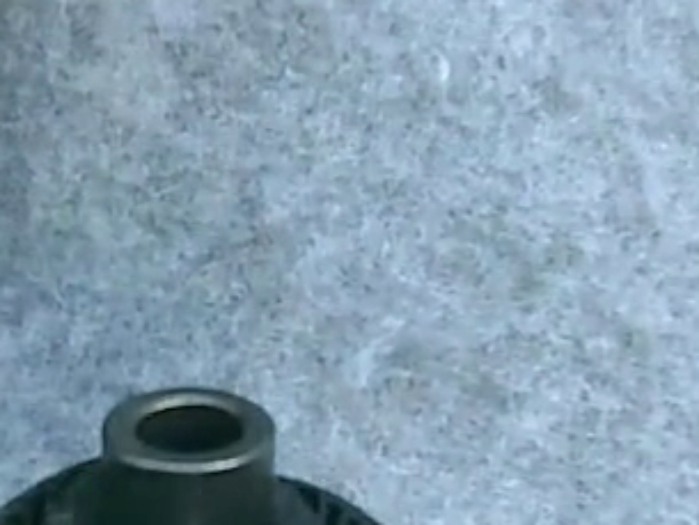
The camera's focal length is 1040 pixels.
Prompt: camera to pixel 459,427 distance pls
Response: That's 150mm.

Prompt: Work out how far pixel 420,138 is from the camera's viewpoint.
Response: It's roughly 152mm from the lens.

Prompt: Estimate the true distance between pixel 558,473 and pixel 658,356.
Response: ~22mm

Prompt: What is the depth value of pixel 658,356?
Response: Around 152mm.

Prompt: Range to pixel 558,473?
Response: I'd say 151mm.

Prompt: how far away is pixel 189,65 from the camera in this shot
Response: Approximately 152mm.

Prompt: Could you work out the distance between pixel 496,175 and pixel 189,65?
Response: About 47mm, straight-line.

